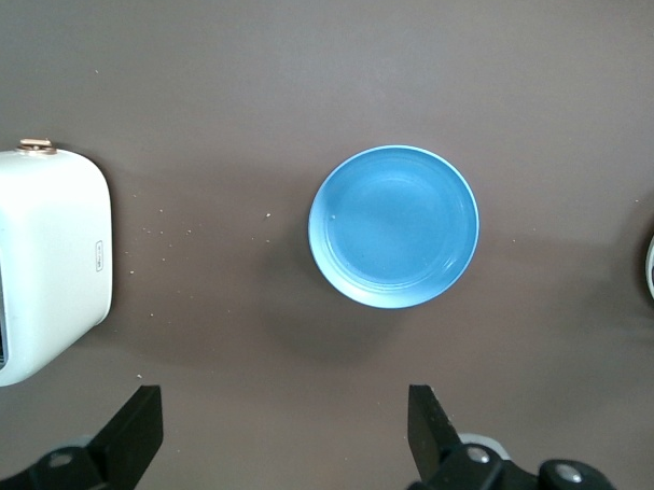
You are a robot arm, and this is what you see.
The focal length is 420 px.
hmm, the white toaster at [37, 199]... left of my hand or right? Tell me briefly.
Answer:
Pretty sure it's left.
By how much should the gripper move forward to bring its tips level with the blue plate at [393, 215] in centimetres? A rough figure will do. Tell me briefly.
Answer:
Estimated 35 cm.
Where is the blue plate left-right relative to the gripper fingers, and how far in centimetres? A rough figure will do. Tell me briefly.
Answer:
Close to 11 cm right.
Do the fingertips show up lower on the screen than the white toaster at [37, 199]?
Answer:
Yes.
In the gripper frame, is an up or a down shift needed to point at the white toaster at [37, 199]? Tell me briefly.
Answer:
You'd move up.
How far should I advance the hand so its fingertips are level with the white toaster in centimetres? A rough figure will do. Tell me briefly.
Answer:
23 cm along the approach axis.
